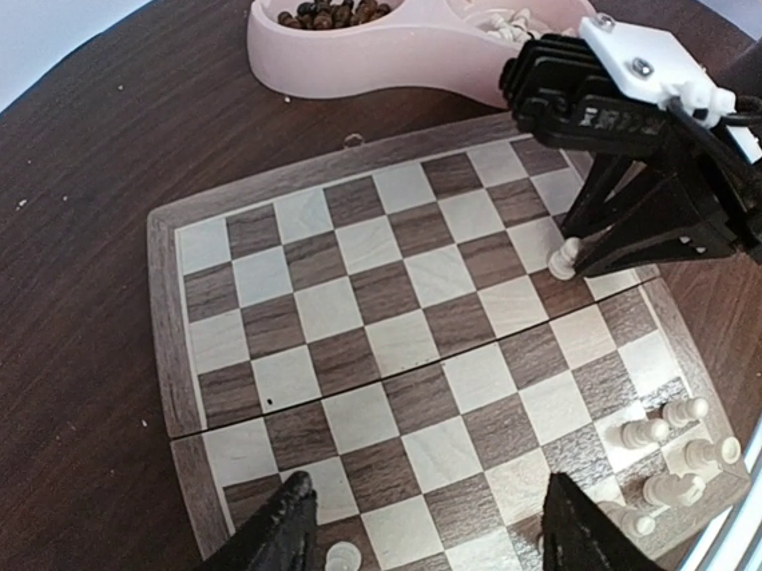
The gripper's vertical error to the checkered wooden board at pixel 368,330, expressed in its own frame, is 36mm down.
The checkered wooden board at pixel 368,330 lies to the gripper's left.
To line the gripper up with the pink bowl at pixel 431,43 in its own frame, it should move 1mm left and 109mm up.
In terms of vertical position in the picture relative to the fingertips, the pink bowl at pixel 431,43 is further up.
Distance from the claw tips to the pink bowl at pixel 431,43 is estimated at 300mm.
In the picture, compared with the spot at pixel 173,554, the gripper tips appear higher.
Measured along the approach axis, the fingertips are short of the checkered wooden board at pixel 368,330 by 126mm.
